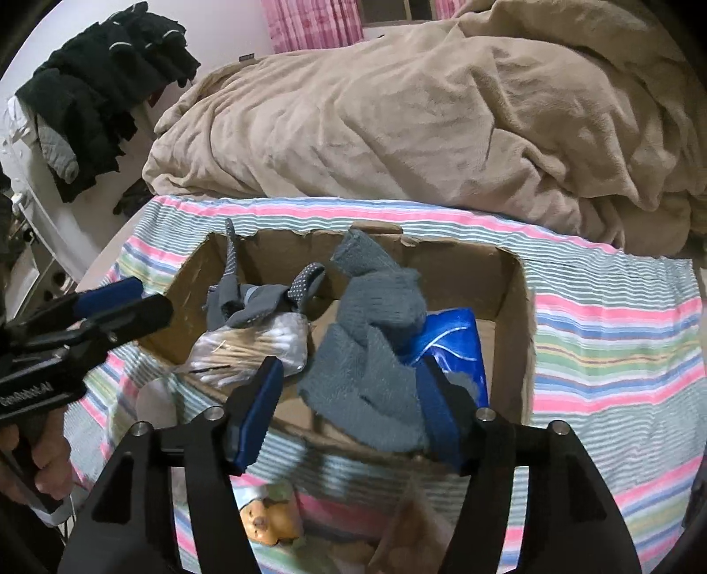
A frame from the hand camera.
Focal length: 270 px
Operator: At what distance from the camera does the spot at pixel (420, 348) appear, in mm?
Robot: 162
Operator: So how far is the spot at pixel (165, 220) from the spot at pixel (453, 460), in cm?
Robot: 44.0
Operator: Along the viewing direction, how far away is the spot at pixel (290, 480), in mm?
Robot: 143
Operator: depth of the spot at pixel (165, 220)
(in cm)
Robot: 33.6
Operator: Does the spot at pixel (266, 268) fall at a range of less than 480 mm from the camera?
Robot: yes
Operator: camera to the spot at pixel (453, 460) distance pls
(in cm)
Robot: 6.4
